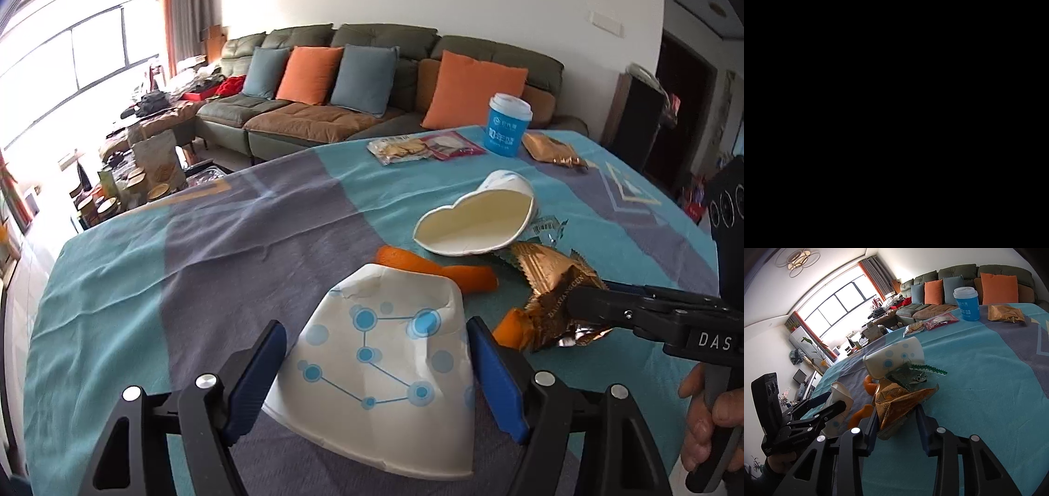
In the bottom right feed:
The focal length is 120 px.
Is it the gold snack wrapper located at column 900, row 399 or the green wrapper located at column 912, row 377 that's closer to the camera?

The gold snack wrapper is nearer the lens.

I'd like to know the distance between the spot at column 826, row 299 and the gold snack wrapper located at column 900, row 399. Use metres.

Just about 5.50 m.

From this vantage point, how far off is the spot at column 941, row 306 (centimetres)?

Somewhere near 121 cm.

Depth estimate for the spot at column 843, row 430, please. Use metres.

It's roughly 0.16 m from the lens.

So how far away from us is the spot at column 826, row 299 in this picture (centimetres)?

About 332 cm.

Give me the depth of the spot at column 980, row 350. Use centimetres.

Looks like 15 cm.

